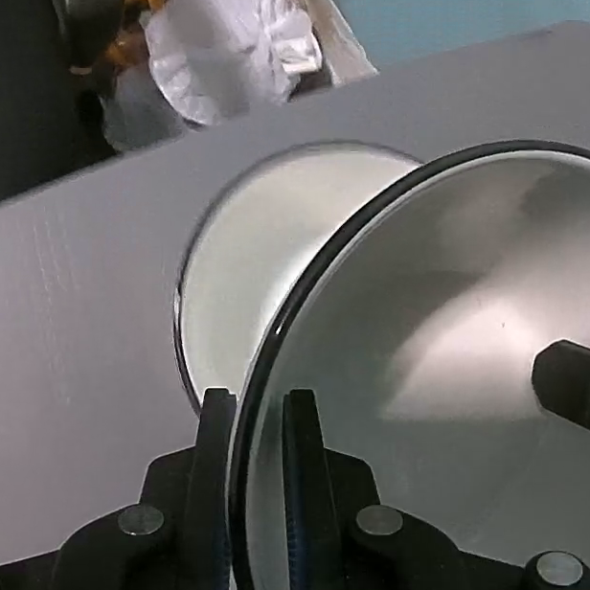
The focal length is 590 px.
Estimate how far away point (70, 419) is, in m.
0.214
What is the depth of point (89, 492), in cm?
20.8
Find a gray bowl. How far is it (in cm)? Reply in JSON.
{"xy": [415, 328], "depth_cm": 12.6}
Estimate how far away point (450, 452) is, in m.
0.131
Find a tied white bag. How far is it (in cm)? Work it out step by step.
Position in the image: (229, 47)
Edge pixels: (150, 69), (310, 21)
Size in pixels = √((310 - 150)² + (69 - 21)²) = 167 px
True size ≈ 19.7 cm
Distance from the camera = focal length × true size / size in pixels = 590 × 19.7 / 167 = 69.6 cm
